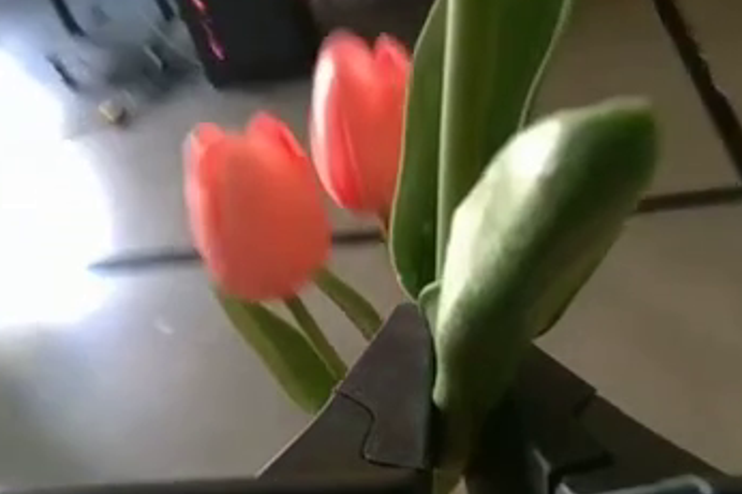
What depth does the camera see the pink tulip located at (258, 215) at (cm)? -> about 16.1 centimetres
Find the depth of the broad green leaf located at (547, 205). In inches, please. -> about 2.6 inches
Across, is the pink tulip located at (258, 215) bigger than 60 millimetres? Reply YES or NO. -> NO
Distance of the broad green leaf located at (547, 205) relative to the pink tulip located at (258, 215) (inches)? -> about 4.1 inches
